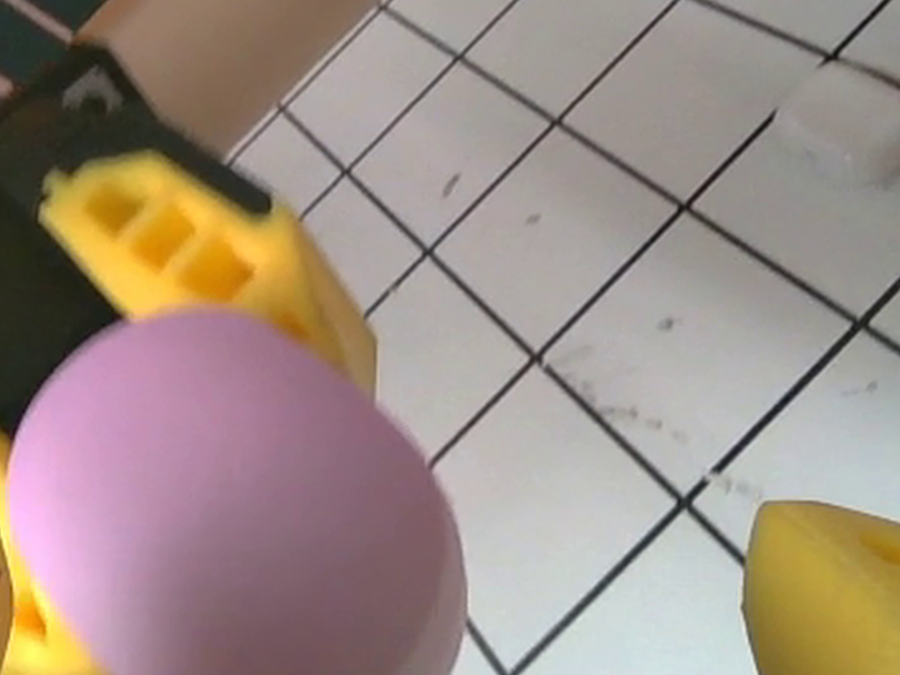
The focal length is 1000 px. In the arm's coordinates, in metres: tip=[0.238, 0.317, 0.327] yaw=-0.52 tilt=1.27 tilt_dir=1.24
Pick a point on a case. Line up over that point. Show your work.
Case: pixel (228, 524)
Where the gripper would land: (448, 608)
Error right in the image: about -0.017 m
Error up in the image: about 0.008 m
Image right, in the arm's axes = (cos(yaw), sin(yaw)) = (cos(-0.52), sin(-0.52)) = (0.868, -0.497)
Image up, in the arm's axes = (-sin(yaw), cos(yaw)) = (0.497, 0.868)
Move = error right * image right + error up * image up = -0.017 * (0.868, -0.497) + 0.008 * (0.497, 0.868) = (-0.011, 0.015) m
Target = tip + move = (0.238, 0.317) + (-0.011, 0.015) = (0.227, 0.332) m
Length of the move = sqrt((-0.011)^2 + 0.015^2) = 0.019 m
Lined up to begin with (within 0.02 m)? 0.019 < 0.02, so yes
